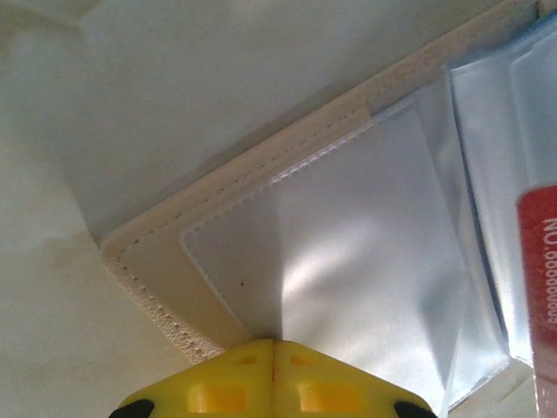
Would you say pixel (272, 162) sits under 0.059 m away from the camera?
no

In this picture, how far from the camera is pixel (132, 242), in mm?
Somewhere near 73 mm.

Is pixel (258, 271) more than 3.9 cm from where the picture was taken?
yes

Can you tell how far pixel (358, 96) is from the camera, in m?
0.077 m from the camera.

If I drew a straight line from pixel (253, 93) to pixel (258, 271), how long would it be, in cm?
~3.6 cm

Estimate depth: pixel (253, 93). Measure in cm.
Close to 7.1 cm.

